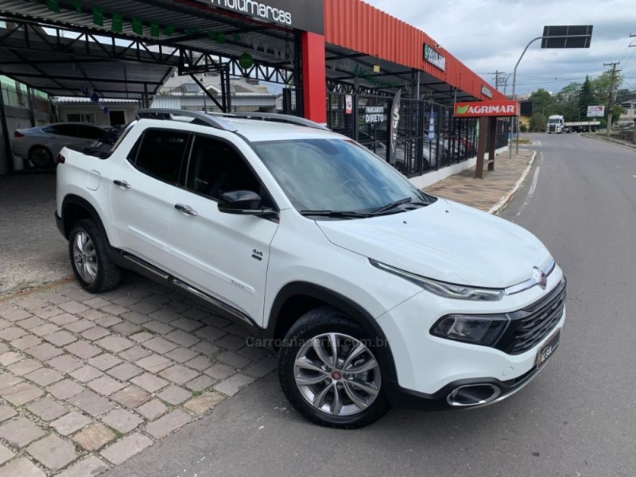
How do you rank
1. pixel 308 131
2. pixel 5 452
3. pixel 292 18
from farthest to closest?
pixel 292 18 > pixel 308 131 > pixel 5 452

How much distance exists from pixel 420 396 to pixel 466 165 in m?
21.4

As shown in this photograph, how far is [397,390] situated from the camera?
2.63 meters

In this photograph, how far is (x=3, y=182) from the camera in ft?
43.8

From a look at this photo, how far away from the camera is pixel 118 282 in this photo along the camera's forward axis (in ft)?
16.6

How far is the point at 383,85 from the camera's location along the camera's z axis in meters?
24.8

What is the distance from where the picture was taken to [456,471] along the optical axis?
8.72 ft

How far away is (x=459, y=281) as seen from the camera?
2555 mm

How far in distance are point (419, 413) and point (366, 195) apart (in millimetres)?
1592

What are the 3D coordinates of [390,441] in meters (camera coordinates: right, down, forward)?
(0.44, 1.23, 2.90)

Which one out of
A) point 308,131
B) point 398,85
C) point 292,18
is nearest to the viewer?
point 308,131

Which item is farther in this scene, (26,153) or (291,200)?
(26,153)

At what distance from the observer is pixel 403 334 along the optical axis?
8.36ft

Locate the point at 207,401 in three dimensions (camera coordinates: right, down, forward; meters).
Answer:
(-0.77, 1.12, 3.31)

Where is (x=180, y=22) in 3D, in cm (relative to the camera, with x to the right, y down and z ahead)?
(-304, -475, 1054)

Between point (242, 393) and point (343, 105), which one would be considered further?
point (343, 105)

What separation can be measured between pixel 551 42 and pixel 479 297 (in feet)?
95.5

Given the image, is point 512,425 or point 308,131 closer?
point 512,425

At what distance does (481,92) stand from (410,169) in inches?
744

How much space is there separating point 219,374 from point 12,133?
16.9 metres

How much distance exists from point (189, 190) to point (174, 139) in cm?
60

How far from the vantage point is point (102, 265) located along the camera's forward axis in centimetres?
474

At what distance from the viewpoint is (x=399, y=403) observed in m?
2.66
